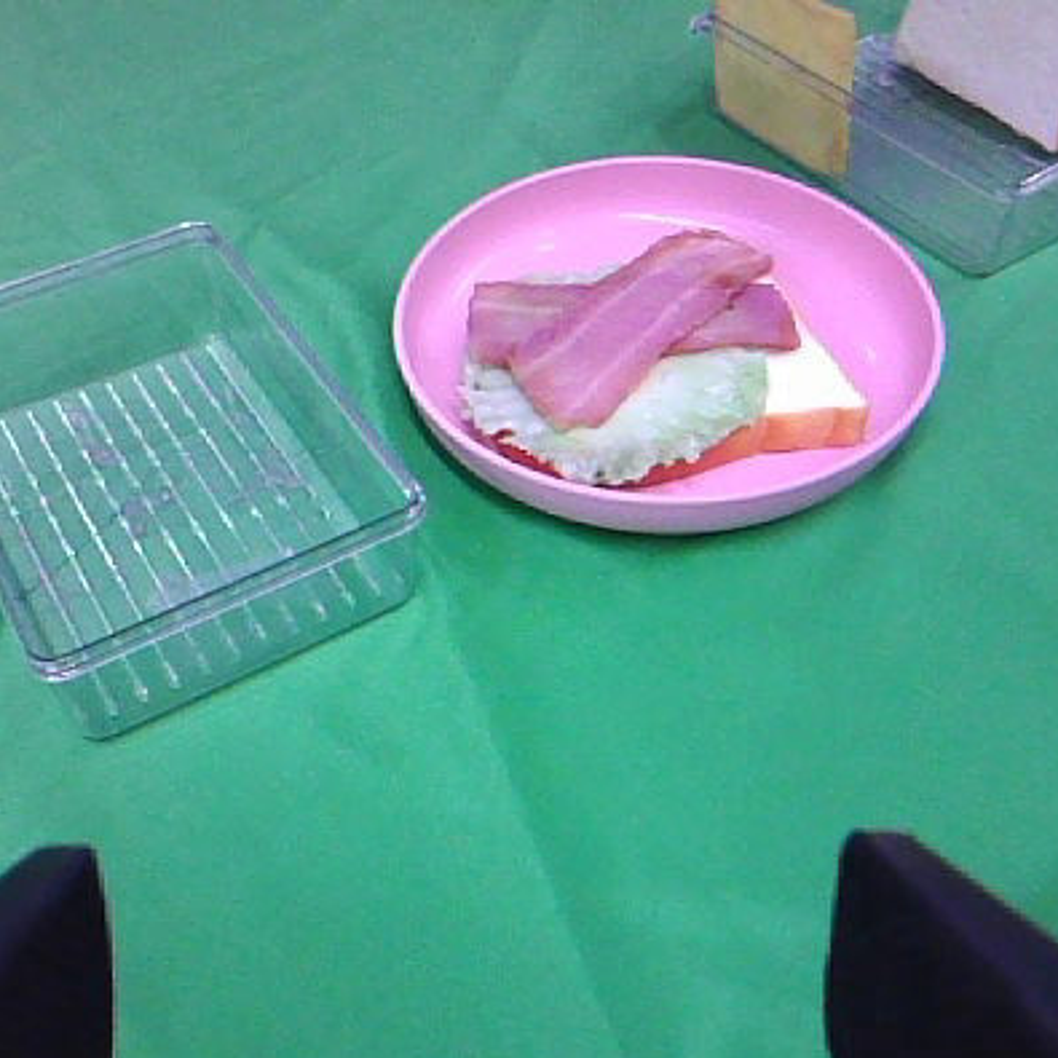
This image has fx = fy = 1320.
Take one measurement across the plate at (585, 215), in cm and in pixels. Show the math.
Real span: about 20.7 cm
Opposite edges: (395, 344), (944, 344)
Apparent span = 944 - 395 = 549 px
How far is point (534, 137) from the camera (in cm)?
65.5
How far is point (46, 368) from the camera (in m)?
0.54
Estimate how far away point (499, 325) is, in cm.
51.0
